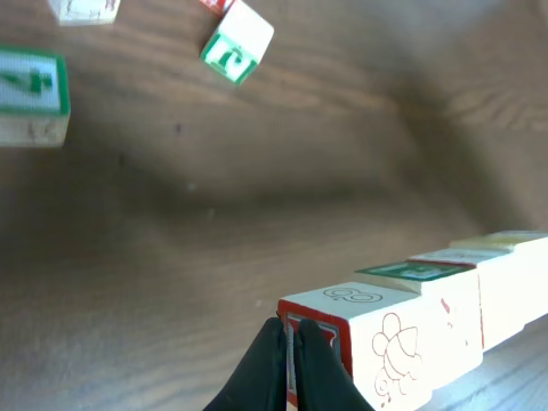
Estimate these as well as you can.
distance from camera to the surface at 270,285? 223 mm
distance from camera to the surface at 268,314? 218 mm
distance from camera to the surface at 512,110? 501 mm
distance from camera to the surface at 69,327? 164 mm
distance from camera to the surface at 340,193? 274 mm
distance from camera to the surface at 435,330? 103 mm
